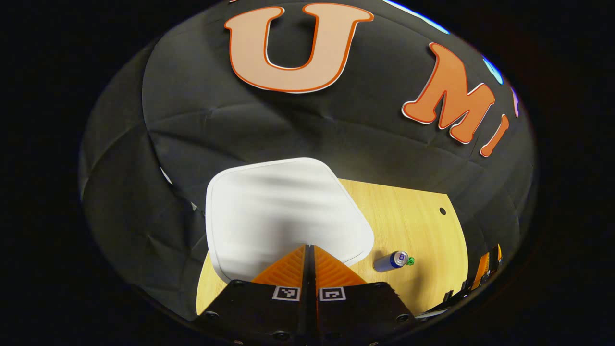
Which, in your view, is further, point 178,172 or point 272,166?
point 178,172

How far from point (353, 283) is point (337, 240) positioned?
0.107 m

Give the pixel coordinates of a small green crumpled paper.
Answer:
(410, 261)

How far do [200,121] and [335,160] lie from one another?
19.01 inches

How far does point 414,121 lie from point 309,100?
0.304 metres

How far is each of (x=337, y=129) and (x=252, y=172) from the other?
277mm

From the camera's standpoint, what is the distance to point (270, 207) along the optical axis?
203 millimetres

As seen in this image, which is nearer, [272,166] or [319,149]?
[272,166]

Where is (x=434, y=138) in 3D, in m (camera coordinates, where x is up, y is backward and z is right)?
(0.141, -0.373, 0.423)

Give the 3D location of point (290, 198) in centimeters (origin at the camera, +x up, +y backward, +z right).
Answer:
(-3.7, -22.1, -2.5)

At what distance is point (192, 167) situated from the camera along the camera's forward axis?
1.664 feet

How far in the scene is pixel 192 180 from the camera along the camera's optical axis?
1.791ft

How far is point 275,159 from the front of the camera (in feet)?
1.849

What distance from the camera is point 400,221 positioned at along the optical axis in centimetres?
55.4

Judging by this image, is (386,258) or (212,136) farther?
(212,136)

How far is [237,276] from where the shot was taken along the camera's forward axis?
0.403 ft

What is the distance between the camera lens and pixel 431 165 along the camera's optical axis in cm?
48.9

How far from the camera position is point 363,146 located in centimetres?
45.6
